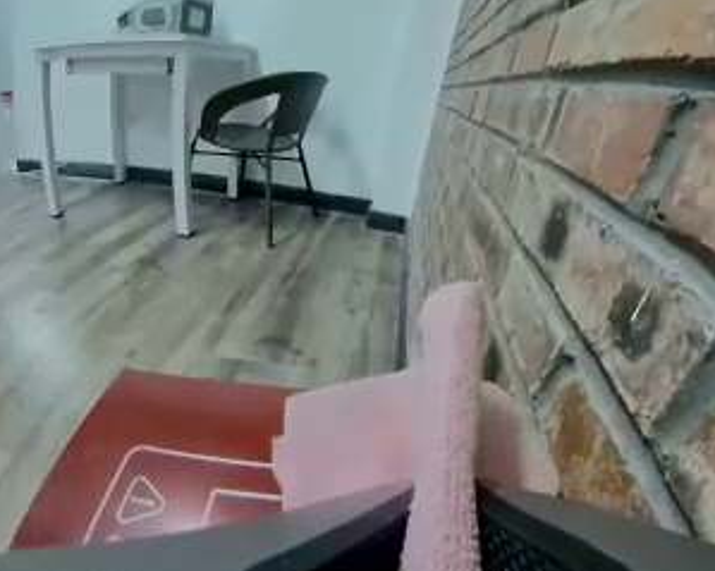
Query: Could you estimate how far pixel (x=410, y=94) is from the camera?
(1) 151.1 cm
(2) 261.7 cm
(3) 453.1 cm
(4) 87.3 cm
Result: 1
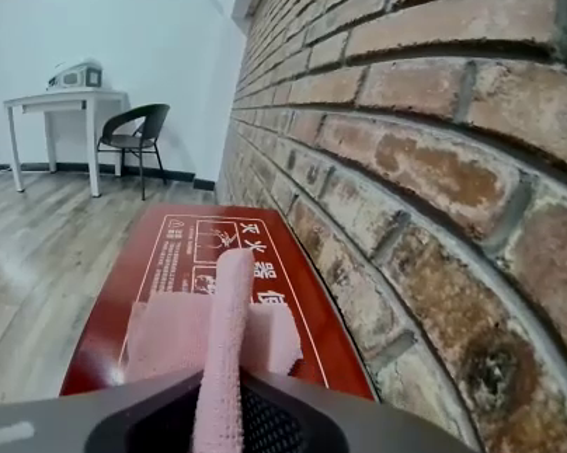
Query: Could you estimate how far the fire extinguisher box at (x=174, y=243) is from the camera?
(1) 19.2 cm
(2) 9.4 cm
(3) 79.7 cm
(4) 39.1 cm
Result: 1
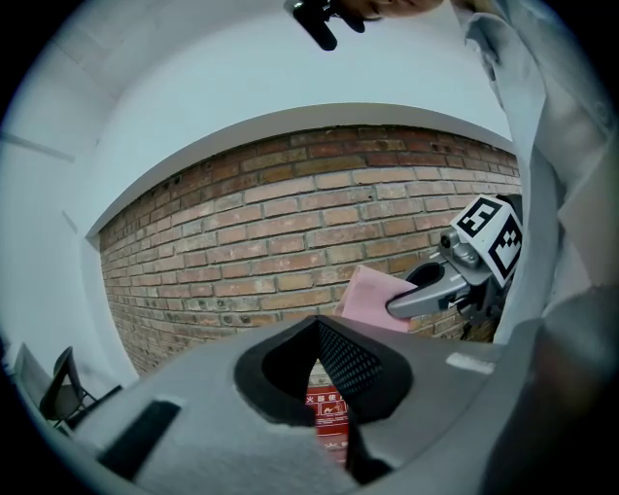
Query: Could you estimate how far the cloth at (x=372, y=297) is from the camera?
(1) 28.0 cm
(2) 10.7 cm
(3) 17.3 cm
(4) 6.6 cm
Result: 3
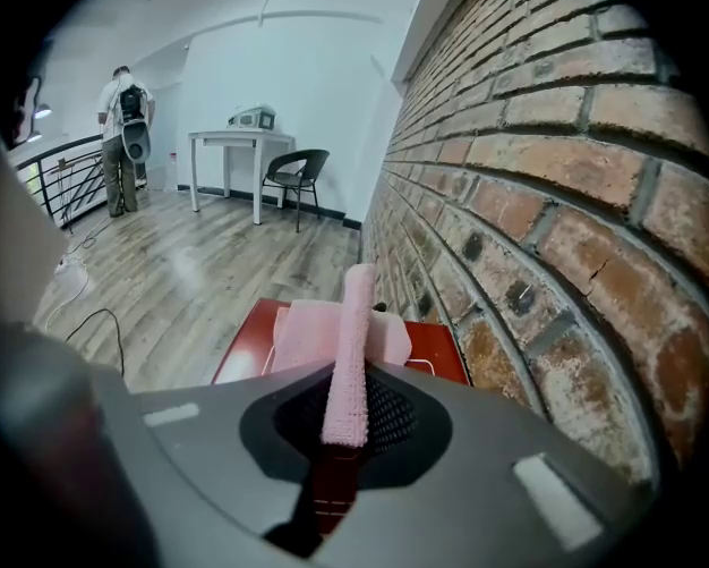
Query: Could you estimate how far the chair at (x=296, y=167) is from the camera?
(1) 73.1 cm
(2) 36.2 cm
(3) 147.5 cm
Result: 3
